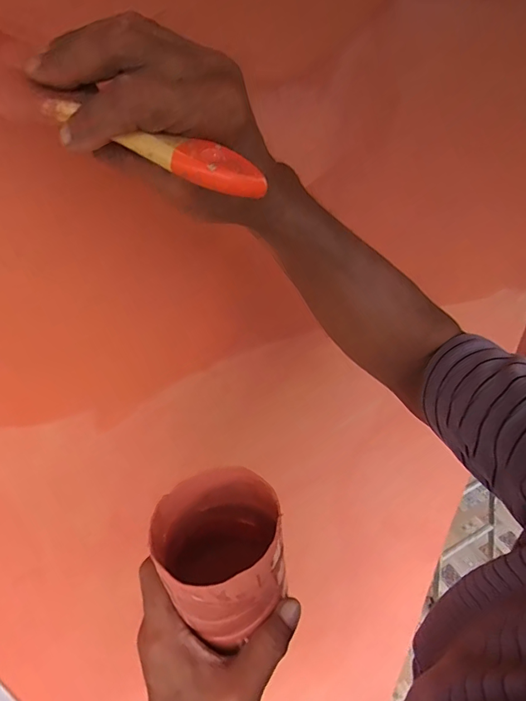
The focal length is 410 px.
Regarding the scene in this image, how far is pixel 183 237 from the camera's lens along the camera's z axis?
404mm

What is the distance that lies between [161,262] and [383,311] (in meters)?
0.22

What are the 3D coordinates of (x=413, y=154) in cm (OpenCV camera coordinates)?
(19.3, -25.1, 52.8)

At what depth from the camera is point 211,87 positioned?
8.11 inches

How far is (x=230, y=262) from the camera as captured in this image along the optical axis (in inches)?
16.87

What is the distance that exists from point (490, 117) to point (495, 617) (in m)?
0.38

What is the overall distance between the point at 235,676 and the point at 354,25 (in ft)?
1.71

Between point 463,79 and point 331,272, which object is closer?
point 331,272

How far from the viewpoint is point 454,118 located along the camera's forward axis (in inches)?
16.19

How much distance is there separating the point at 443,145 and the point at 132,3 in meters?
0.35

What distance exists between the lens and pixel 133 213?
1.271ft

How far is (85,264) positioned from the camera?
15.73 inches

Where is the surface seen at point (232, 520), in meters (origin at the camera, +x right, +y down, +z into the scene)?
(-0.025, 0.141, 0.341)

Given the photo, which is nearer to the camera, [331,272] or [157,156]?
[157,156]

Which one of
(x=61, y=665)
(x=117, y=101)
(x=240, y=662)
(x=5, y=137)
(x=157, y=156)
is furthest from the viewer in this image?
(x=61, y=665)

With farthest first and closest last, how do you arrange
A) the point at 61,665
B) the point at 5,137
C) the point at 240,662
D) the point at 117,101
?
the point at 61,665
the point at 5,137
the point at 240,662
the point at 117,101

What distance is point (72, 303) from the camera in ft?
1.34

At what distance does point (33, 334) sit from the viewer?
404 millimetres

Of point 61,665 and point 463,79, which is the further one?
point 61,665

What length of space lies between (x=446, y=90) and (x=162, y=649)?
1.739 ft

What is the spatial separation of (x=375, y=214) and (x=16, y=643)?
0.86m

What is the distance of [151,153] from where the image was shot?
0.702 feet

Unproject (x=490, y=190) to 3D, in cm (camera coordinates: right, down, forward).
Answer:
(24.0, -16.8, 43.6)
